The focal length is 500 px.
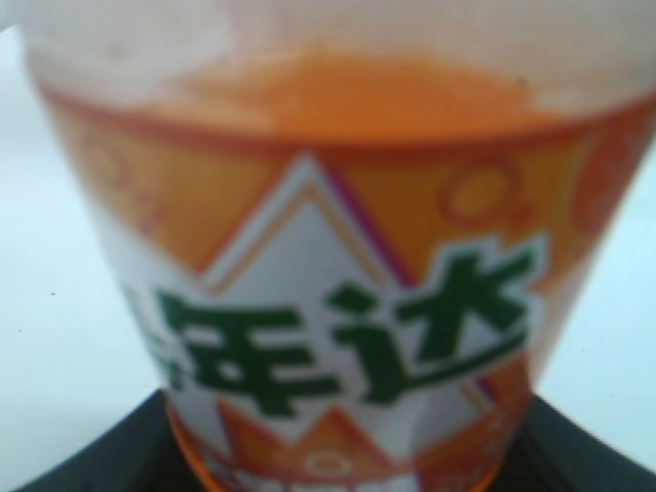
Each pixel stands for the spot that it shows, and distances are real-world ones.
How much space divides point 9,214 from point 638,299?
0.978 feet

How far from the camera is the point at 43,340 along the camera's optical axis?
202mm

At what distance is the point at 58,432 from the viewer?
6.89 inches

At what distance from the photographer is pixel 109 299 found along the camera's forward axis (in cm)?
21.7

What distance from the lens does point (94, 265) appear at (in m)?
0.232

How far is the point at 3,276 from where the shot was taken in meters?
0.227

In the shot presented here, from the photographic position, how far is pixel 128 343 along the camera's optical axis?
0.661 ft

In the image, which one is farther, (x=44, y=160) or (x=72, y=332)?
(x=44, y=160)

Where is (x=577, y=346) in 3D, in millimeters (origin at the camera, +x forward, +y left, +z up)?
(200, -98, -46)

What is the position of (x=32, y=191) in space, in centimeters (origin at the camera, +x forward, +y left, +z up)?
(27.0, 15.7, 2.0)

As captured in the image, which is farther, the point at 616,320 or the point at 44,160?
the point at 44,160

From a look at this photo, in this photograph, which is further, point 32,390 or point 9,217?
point 9,217

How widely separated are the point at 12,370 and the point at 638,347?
0.794ft

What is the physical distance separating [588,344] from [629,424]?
0.109 ft

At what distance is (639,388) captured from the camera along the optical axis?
188 millimetres

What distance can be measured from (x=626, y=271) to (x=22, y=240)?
0.925 ft

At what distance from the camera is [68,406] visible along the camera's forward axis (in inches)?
7.17

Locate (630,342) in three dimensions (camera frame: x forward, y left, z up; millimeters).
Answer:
(203, -121, -45)

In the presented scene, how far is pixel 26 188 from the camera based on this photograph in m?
0.272

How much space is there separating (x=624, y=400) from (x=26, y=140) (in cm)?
33.2

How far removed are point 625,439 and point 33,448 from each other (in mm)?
200
